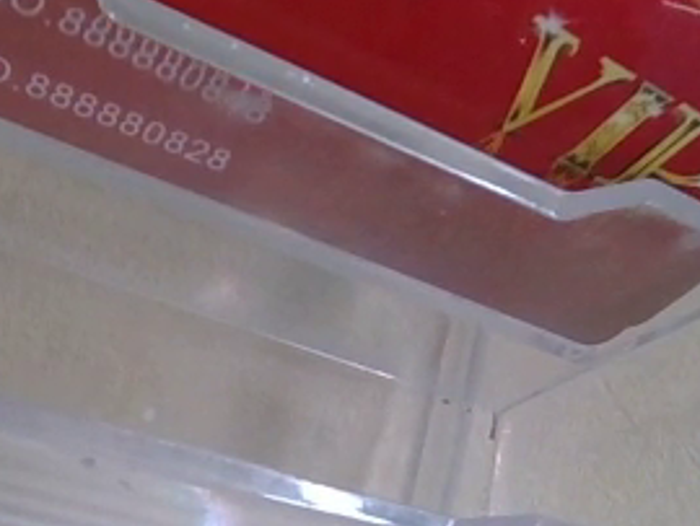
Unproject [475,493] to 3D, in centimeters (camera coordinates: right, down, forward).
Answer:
(1.9, 3.5, 15.4)

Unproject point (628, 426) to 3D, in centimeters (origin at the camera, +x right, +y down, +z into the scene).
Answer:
(4.6, 2.8, 17.2)

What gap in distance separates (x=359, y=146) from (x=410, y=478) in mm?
68

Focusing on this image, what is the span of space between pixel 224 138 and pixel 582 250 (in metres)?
0.04

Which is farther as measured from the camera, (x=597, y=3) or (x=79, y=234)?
(x=79, y=234)

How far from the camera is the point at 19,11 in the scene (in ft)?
0.27

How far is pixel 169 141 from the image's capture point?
95 millimetres

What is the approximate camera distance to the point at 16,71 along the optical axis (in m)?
0.09

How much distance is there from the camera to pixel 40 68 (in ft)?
0.29

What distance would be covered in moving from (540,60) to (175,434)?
0.07 metres

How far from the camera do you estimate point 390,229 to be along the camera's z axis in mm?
105

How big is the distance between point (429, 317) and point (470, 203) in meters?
0.05

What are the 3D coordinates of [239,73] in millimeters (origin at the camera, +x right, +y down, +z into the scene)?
(-10, -16, 89)

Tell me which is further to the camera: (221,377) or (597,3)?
(221,377)

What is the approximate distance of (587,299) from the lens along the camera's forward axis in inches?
4.57

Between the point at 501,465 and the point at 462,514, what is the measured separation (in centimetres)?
1.0

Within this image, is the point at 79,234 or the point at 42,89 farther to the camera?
the point at 79,234

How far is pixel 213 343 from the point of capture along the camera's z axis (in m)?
0.13

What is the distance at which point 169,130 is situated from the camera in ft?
0.31

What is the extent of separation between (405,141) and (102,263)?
50 mm

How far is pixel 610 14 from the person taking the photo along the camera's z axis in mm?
86
